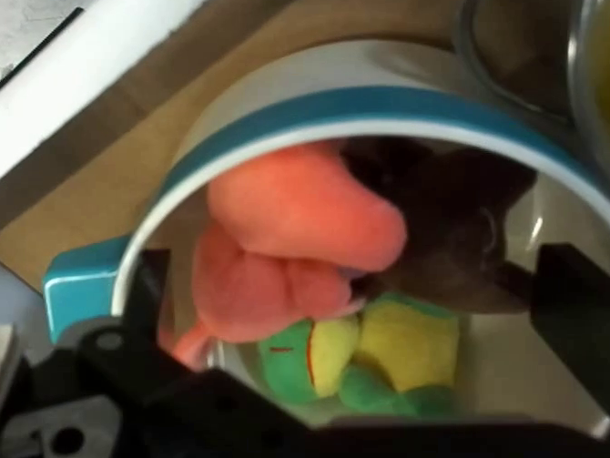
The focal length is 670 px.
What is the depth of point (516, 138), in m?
0.131
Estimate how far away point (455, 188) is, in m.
0.160
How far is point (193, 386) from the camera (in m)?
0.096
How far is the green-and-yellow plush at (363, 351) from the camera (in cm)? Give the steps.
True span ≈ 6.1 cm
Edges: (258, 346), (456, 357)
Span in pixels = √((456 - 258)² + (357 - 346)²) = 198 px
Distance from the camera = focal length · true span / span in pixels = 670 · 6.1 / 198 = 20.6 cm
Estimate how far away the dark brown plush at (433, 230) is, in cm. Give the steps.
True span ≈ 3.8 cm
Edges: (427, 301), (440, 153)
Span in pixels = √((440 - 427)² + (301 - 153)²) = 149 px
Distance from the camera = focal length · true span / span in pixels = 670 · 3.8 / 149 = 17.1 cm
